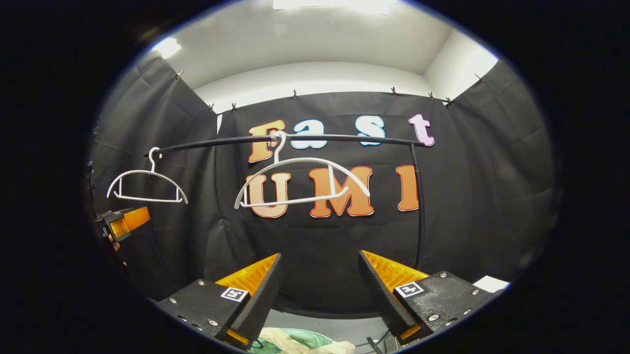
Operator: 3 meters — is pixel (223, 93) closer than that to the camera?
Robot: yep
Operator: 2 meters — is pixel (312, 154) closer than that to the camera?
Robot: yep
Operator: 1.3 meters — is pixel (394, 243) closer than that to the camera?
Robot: yep
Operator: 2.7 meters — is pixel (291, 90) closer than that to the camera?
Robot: yep
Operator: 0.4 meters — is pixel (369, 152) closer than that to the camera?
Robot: nope
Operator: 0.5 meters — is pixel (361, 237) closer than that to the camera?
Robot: nope
